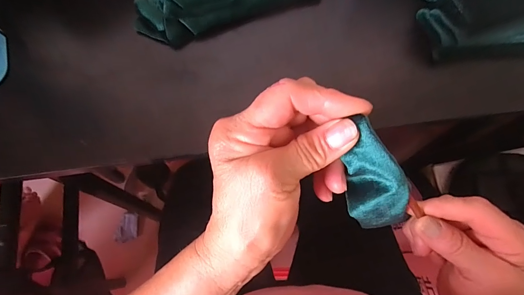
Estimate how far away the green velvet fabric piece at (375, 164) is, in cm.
21.1
